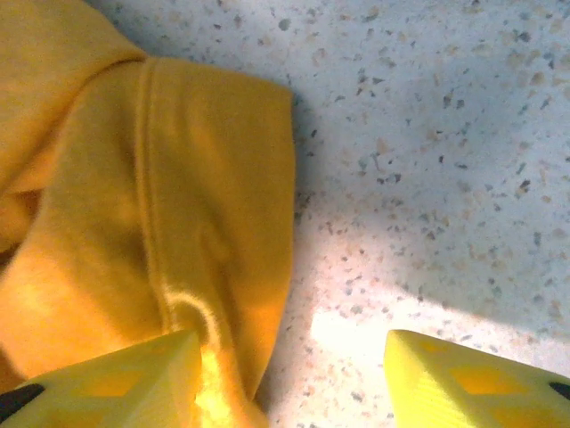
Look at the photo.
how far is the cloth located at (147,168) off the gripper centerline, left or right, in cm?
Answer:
left by 3.7
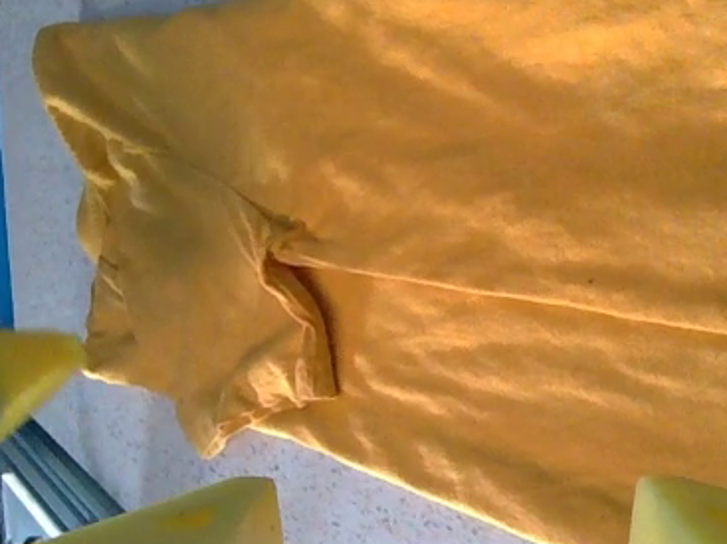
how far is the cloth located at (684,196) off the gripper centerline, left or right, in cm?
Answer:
right by 6.5
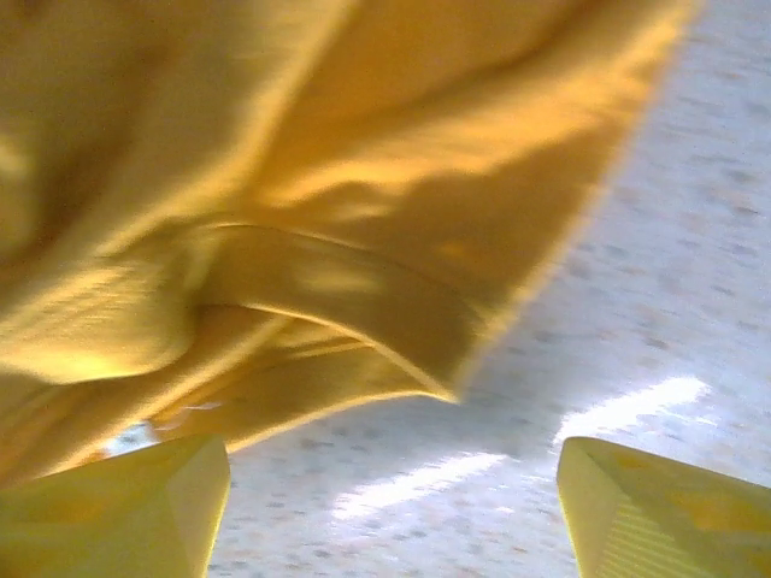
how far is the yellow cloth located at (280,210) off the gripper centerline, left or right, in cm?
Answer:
left by 2.8
